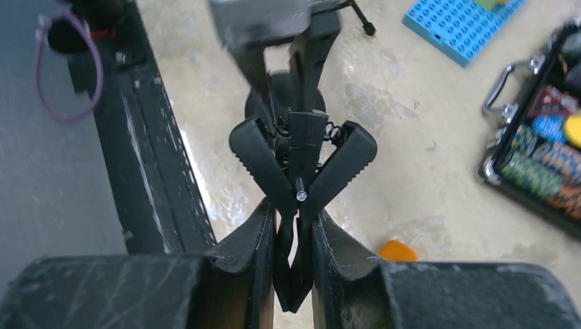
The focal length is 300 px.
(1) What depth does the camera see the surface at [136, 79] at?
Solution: approx. 46.1 cm
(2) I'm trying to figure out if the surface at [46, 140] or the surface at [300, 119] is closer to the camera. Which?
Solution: the surface at [300, 119]
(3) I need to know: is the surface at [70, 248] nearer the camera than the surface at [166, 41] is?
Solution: yep
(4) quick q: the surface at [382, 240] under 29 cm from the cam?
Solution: nope
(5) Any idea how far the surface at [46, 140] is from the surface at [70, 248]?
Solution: approx. 16.6 cm
